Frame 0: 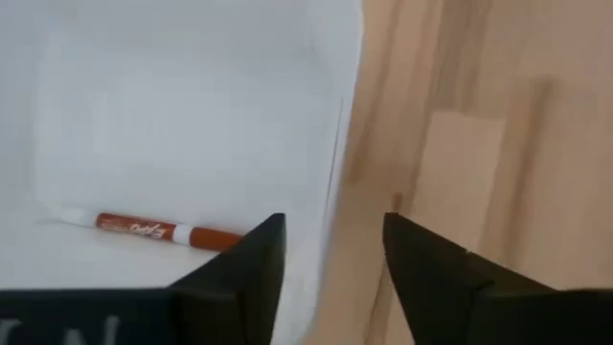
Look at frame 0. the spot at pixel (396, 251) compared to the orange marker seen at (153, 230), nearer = The spot at pixel (396, 251)
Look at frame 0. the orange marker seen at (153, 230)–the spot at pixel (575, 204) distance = 0.24 m
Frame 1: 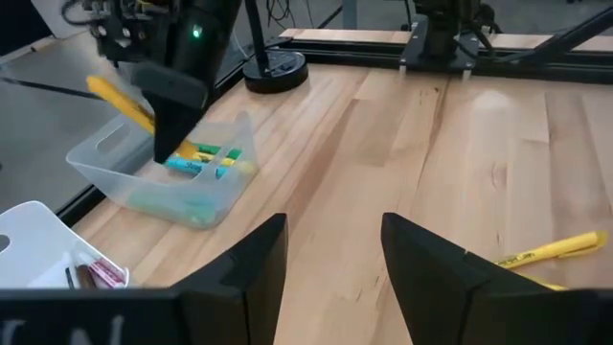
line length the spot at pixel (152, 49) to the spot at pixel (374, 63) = 0.43 m
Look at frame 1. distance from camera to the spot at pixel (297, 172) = 0.41 m
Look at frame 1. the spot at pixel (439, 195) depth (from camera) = 0.35 m
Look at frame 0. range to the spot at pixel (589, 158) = 0.17 m
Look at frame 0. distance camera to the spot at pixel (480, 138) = 0.17 m
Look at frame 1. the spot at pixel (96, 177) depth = 0.36 m
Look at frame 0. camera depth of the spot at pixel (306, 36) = 0.17 m
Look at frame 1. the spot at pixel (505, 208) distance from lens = 0.33 m
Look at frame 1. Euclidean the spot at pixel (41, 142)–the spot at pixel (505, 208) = 3.10 m
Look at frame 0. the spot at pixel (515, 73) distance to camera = 0.17 m
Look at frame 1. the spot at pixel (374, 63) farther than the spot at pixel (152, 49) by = 0.31 m
